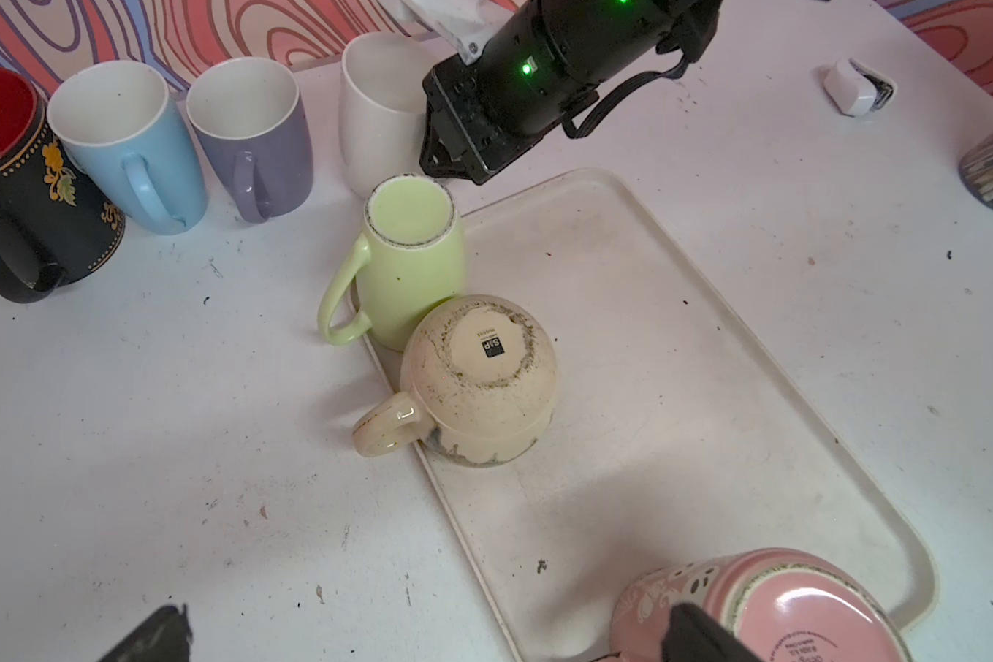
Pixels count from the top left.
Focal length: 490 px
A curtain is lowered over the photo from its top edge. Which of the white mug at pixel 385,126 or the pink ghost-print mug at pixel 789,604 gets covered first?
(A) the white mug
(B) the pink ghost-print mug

(A) the white mug

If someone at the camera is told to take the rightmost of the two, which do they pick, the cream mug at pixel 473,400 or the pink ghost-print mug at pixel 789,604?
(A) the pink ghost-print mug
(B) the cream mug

(A) the pink ghost-print mug

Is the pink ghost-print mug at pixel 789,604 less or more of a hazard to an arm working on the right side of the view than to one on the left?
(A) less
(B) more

(B) more

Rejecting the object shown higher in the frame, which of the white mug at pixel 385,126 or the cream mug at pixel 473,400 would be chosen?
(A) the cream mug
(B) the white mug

(A) the cream mug

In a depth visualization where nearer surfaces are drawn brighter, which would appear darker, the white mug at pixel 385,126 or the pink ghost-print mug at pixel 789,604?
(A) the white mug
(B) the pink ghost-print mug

(A) the white mug

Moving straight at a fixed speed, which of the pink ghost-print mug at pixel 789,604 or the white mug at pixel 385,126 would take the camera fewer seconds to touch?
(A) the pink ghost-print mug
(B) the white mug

(A) the pink ghost-print mug

